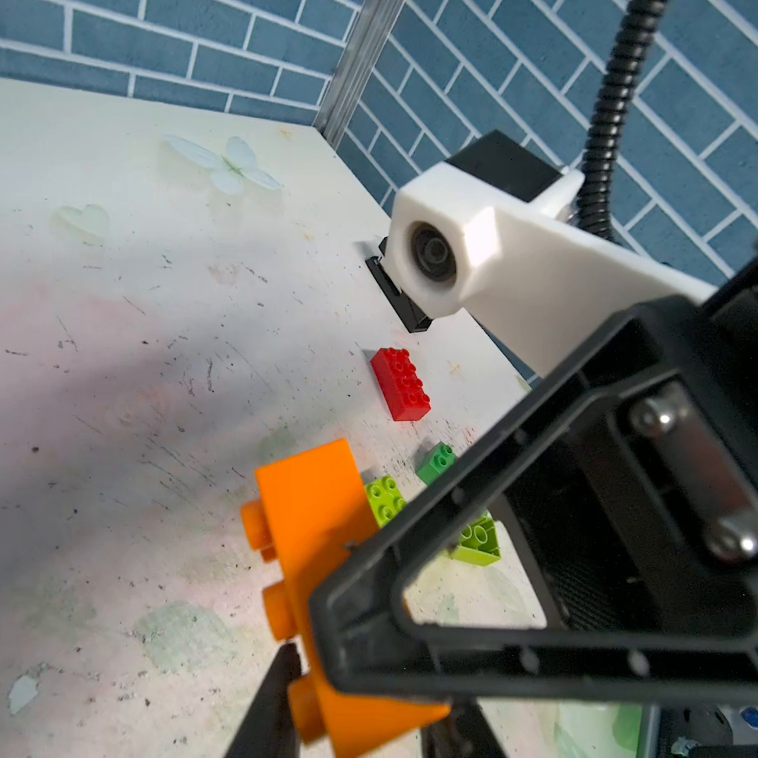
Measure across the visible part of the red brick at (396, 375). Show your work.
Real size ~ 6.7 cm
Opposite edges: (384, 348), (416, 421)
Size in pixels = sqrt((416 - 384)**2 + (421 - 348)**2) = 80 px
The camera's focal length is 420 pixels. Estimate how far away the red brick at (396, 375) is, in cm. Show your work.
Distance from the camera = focal length * real size / size in pixels = 420 * 6.7 / 80 = 35.2 cm
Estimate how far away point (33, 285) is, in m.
0.27
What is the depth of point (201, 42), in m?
0.46
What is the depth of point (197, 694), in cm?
20.2
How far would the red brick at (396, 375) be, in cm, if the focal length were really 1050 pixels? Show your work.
Distance from the camera = focal length * real size / size in pixels = 1050 * 6.7 / 80 = 87.9 cm
